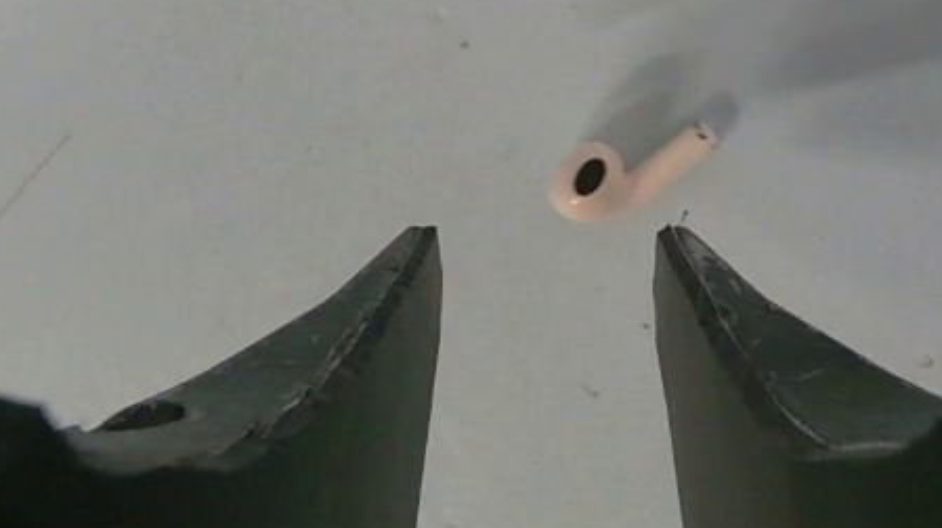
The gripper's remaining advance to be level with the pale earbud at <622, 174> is 1 in.
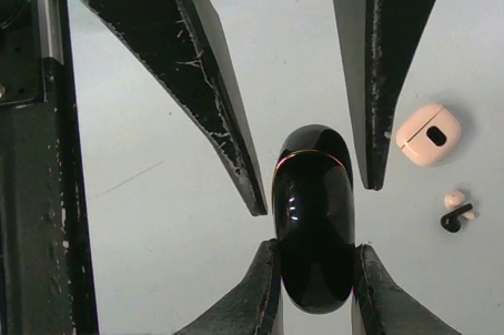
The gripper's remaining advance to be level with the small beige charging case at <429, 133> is 9 in.
